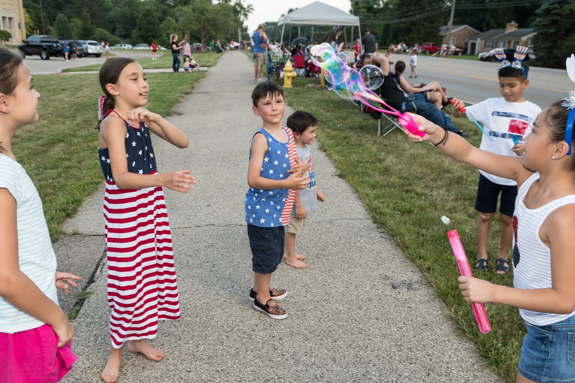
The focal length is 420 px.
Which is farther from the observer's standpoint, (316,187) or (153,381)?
(316,187)

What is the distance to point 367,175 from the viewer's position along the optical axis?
19.4ft

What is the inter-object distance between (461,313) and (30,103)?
282 cm

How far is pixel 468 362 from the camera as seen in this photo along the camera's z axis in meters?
2.56

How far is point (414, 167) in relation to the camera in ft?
20.7

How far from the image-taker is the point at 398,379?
7.97 ft

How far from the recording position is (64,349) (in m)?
1.59

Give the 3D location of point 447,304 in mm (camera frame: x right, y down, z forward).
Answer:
(1182, 832, 3125)

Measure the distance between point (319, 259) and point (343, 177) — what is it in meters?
2.37

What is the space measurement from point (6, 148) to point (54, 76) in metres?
20.2

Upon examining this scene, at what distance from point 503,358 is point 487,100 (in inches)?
89.3

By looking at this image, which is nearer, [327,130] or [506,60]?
[506,60]

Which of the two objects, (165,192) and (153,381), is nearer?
(153,381)

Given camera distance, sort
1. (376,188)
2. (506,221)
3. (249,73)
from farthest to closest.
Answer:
(249,73), (376,188), (506,221)

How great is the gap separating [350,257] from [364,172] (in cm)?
237

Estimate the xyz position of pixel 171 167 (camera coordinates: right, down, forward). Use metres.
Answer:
(-1.71, -0.35, 6.26)

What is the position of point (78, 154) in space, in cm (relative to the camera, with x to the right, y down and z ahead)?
(-330, -59, 671)

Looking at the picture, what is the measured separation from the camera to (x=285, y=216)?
2963 millimetres

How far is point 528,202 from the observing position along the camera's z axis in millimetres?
1790

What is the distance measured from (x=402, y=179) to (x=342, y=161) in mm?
1067

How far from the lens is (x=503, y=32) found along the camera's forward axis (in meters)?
73.2

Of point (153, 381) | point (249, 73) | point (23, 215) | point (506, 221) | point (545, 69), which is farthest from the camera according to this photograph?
point (545, 69)

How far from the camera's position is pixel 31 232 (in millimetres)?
1514
